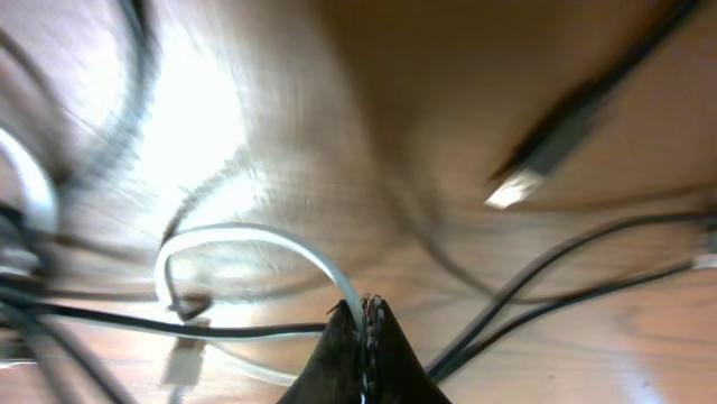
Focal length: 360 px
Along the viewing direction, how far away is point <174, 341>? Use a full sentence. Point <174, 341> appears at a camera distance of 15.4 cm.
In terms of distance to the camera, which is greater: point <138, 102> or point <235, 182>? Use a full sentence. In this photo, of point <138, 102> and point <235, 182>, the more distant one is point <235, 182>.
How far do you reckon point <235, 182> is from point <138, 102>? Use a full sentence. The estimated distance from point <138, 102> to point <235, 182> is 3.2 cm.
